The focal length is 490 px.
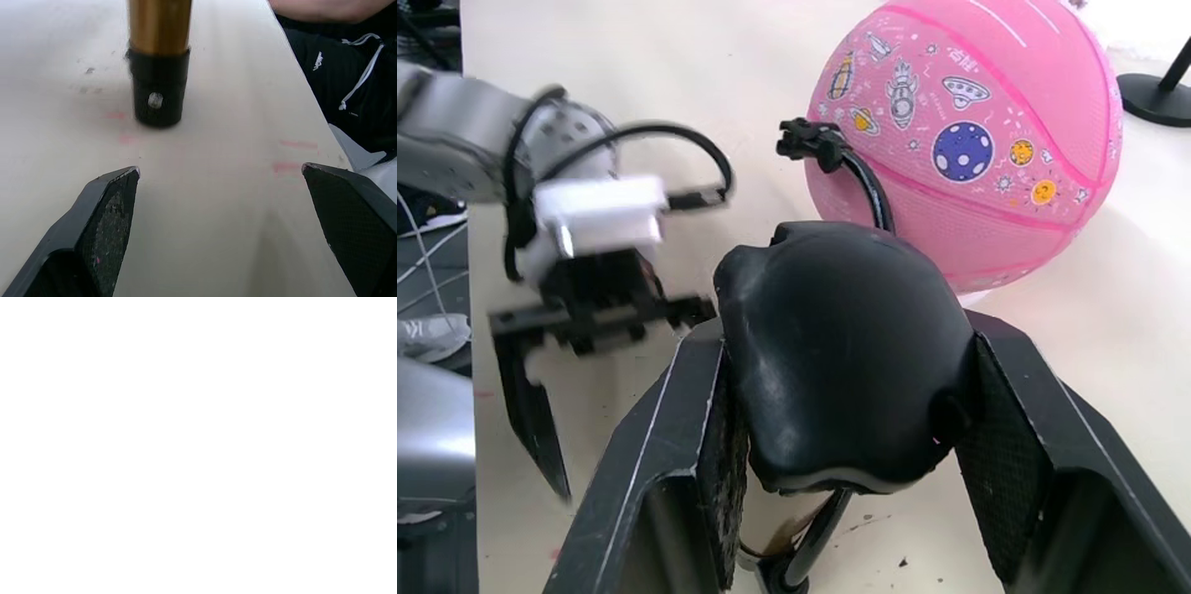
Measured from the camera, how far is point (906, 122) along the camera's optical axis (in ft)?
0.746

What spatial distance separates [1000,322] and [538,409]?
0.212 m

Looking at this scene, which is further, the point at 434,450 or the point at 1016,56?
the point at 434,450

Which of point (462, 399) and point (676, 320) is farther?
point (462, 399)

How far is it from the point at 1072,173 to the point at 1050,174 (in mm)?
13

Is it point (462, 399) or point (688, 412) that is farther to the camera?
point (462, 399)

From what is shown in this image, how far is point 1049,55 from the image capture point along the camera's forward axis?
22.1 cm

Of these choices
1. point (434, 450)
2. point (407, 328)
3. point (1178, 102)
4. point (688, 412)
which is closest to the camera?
point (688, 412)

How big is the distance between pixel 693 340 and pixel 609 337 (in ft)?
0.518

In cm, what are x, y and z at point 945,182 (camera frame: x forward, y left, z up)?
(22.8, -7.1, 5.3)

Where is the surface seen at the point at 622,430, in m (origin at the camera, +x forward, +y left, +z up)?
(0.063, 0.023, -0.018)

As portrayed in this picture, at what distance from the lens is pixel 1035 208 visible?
0.231 meters

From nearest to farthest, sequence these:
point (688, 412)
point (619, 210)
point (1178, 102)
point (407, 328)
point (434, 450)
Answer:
point (688, 412) < point (619, 210) < point (434, 450) < point (1178, 102) < point (407, 328)

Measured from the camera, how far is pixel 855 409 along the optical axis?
0.068m

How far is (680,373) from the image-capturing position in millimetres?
71

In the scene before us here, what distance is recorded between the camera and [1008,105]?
0.216 meters

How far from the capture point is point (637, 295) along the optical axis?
0.724ft

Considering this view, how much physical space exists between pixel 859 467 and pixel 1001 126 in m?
0.200

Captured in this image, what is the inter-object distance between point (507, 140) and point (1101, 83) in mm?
297

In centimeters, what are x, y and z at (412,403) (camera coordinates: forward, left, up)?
(35.1, 28.3, -8.2)

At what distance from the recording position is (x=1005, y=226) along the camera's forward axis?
236 millimetres

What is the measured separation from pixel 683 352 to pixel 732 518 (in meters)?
0.025

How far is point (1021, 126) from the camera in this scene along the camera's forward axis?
8.55 inches
